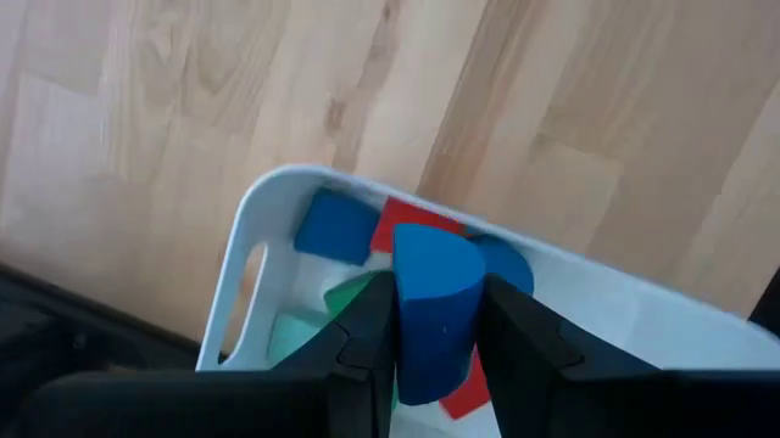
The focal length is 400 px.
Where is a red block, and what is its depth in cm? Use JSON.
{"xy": [399, 213], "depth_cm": 18.4}
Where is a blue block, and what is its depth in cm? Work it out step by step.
Location: (339, 223)
Edge pixels: (303, 217), (372, 235)
Span in pixels = sqrt((372 - 303)^2 + (235 - 217)^2) = 71 px
True span ≈ 3.4 cm
Depth = focal length * true span / span in pixels = 400 * 3.4 / 71 = 19.2 cm
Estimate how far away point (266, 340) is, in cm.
21.3
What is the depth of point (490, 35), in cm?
19.2
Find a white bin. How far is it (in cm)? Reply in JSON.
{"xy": [670, 329], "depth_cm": 20.7}
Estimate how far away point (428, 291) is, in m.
0.086
